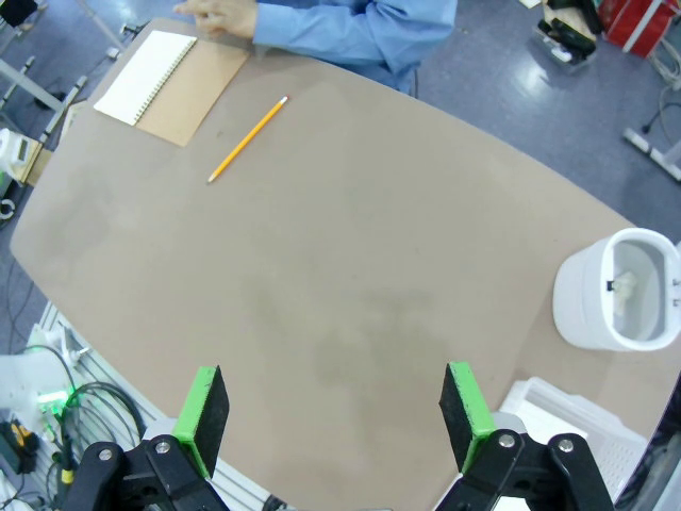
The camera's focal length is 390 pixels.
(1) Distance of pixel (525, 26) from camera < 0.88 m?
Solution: no
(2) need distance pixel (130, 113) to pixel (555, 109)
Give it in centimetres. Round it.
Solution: approximately 164 cm
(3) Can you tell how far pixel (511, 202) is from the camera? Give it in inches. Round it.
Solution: approximately 20 in
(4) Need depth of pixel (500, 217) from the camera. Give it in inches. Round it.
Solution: approximately 20 in
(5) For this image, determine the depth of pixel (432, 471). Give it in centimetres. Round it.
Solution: approximately 45 cm
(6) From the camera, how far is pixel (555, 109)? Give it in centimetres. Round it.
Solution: approximately 145 cm
